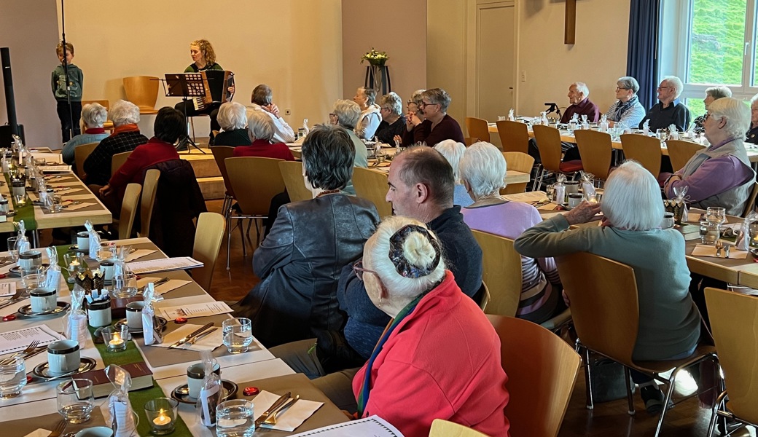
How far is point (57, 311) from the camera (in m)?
2.70
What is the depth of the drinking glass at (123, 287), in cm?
280.5
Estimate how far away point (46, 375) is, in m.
2.17
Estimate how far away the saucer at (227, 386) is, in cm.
196.1
